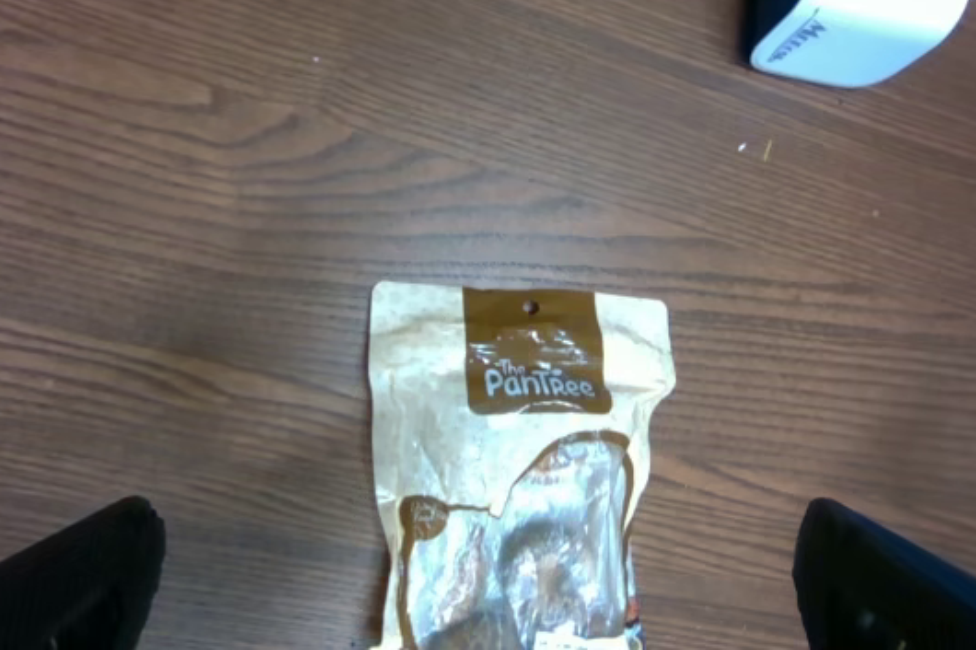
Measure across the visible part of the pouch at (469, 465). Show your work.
Physical size ≈ 14.2 cm
Opposite edges: (372, 465), (649, 465)
Size in the image = 649 − 372 = 277 px
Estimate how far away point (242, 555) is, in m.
0.27
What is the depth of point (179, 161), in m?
0.27
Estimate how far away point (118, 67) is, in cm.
26.6
